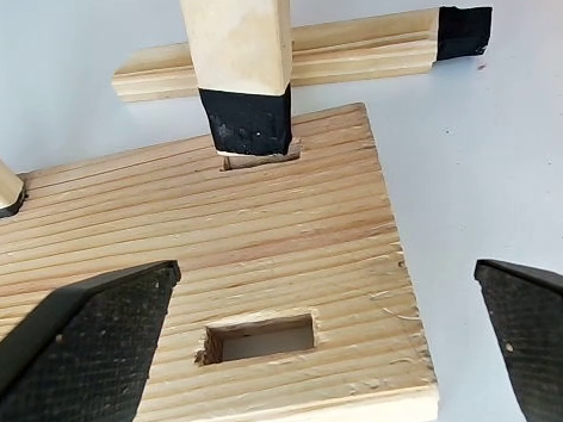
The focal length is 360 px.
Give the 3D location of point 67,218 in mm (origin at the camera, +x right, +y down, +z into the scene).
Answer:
(-102, 5, 185)

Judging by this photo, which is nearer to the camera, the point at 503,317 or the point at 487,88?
the point at 503,317

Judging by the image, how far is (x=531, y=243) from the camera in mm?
135

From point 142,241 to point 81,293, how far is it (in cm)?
9.6

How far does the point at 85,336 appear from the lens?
6.4 cm

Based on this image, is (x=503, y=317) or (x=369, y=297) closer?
(x=503, y=317)

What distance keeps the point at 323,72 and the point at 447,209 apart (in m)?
0.126

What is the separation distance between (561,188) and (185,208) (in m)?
0.165

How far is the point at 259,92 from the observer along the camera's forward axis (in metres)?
0.155

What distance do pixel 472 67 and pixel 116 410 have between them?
0.795 ft

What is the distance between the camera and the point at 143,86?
0.269 m

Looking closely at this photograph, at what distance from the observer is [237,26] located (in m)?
0.141

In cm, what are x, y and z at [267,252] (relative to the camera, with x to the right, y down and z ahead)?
(-0.5, 1.6, 14.0)

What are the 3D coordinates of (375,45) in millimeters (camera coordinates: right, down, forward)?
(56, -97, 220)

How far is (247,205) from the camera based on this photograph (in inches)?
6.28

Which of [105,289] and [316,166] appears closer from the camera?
[105,289]

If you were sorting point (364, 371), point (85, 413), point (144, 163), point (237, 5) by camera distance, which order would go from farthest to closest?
point (144, 163), point (237, 5), point (364, 371), point (85, 413)

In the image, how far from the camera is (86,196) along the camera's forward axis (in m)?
0.192

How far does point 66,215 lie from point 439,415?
184 millimetres

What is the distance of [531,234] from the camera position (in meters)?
0.138

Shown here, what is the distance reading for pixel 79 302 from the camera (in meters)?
0.066

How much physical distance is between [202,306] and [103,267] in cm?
5.3

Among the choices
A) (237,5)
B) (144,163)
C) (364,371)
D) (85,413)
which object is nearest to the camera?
(85,413)
